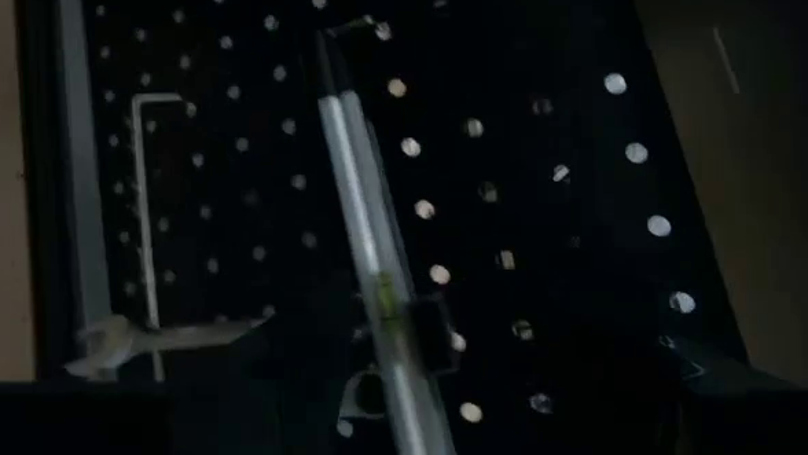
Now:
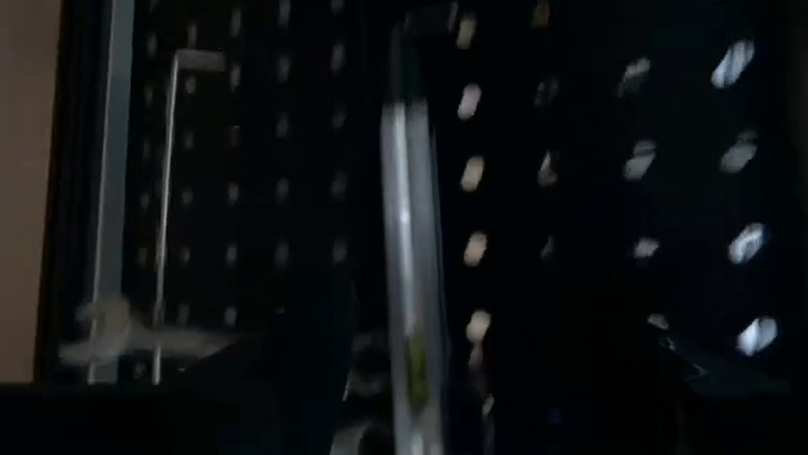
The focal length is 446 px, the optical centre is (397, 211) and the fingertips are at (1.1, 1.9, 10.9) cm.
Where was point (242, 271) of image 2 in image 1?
[225, 277]
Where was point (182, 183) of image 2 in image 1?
[157, 214]
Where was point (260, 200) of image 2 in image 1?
[232, 213]
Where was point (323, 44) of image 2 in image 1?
[266, 70]
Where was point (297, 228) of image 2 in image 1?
[270, 231]
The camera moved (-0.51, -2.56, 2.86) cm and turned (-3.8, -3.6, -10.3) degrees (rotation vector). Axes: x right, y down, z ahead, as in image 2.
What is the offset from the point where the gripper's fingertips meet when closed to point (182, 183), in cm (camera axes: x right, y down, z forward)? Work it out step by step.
In image 1: (157, 214)
Lens distortion: small
Corrected for the turn = (157, 214) rotated by (3.8, 3.6, 10.3) degrees = (197, 145)
Parallax in y = 145 − 183 = -38 px
Pixels from centre = 145 − 211 = -66 px
Depth = (focal length × move down − pixels from centre × move ahead) / parallax = (446 × (-2.56) − (-66) × 2.86) / (-38) = (-1141.76 − (-188.76)) / (-38) = -953 / (-38) = 25.1 cm
Right of the camera ≈ -12.2 cm
Down from the camera ≈ -1.6 cm
Offset = (right, down, depth) − fingertips = (-12.2, -1.6, 25.1) − (1.1, 1.9, 10.9) = (-13.3, -3.5, 14.2) cm
Between the fingers? no
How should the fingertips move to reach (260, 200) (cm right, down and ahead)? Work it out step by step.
In image 1: (232, 213)
Lens distortion: small
Corrected for the turn = (232, 213) rotated by (3.8, 3.6, 10.3) degrees = (267, 157)
Parallax in y = 157 − 200 = -43 px
Pixels from centre = 157 − 211 = -54 px
Depth = (focal length × move down − pixels from centre × move ahead) / parallax = (446 × (-2.56) − (-54) × 2.86) / (-43) = (-1141.76 − (-154.44)) / (-43) = -987.32 / (-43) = 23.0 cm
Right of the camera = (x − centre x) × depth / focal length = (260 − 397) × 23.0 / 446 = -7.1 cm
Down from the camera = (y − centre y) × depth / focal length = (200 − 211) × 23.0 / 446 = -0.6 cm
Offset = (right, down, depth) − fingertips = (-7.1, -0.6, 23.0) − (1.1, 1.9, 10.9) = (-8.2, -2.5, 12.1) cm
Between the fingers? no
